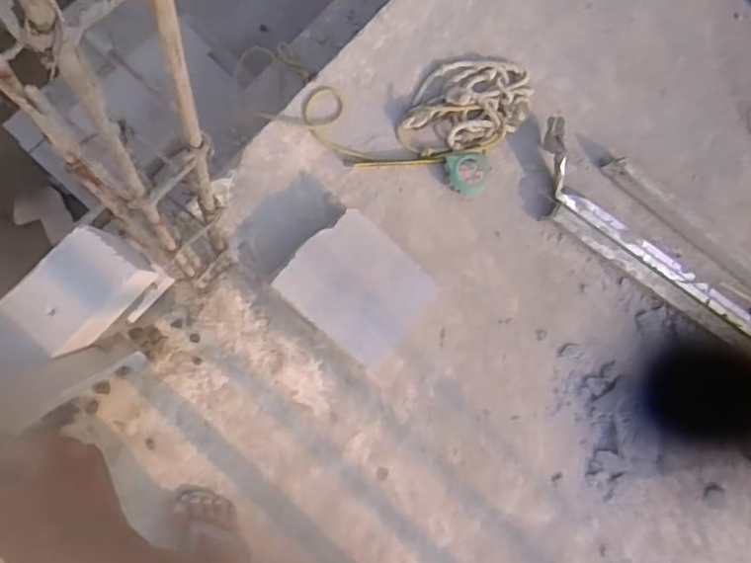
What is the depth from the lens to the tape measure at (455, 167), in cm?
111.1
